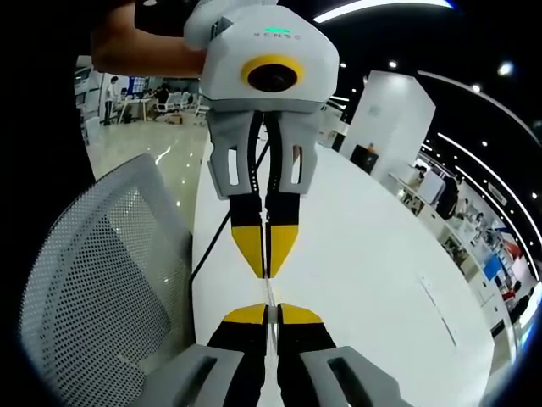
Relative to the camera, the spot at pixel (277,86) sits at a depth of 69 mm.
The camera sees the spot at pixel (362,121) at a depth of 2346 mm.
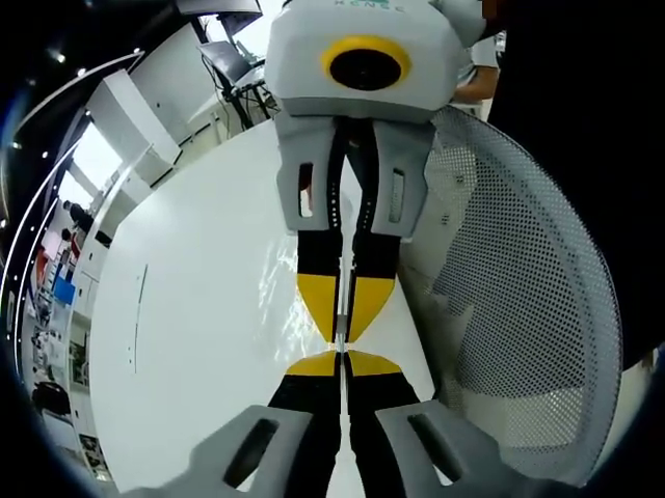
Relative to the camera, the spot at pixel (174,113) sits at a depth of 2859 mm.
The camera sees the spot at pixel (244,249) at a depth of 348 mm.
